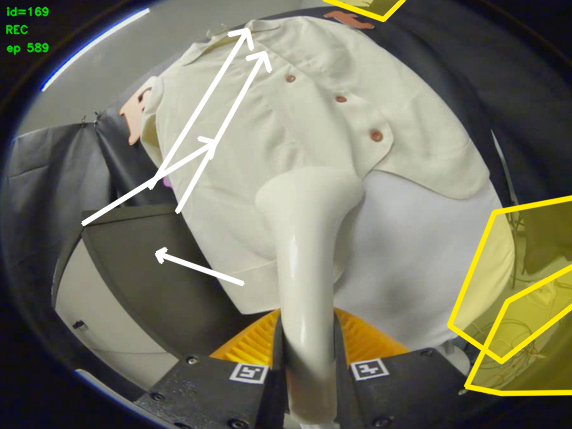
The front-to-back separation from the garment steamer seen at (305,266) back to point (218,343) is 66 millimeters.
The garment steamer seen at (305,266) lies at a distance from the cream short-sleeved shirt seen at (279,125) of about 190 millimeters.
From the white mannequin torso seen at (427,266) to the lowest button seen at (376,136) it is 184 millimeters.
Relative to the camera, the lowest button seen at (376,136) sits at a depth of 211 millimeters.
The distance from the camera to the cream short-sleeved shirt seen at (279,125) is 229 millimeters.
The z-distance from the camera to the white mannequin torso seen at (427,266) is 192 millimeters.
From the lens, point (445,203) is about 189 millimeters away.
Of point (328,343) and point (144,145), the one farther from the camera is point (144,145).
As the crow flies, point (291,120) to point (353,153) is 86 millimeters.
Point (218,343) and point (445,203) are 324 millimeters apart.
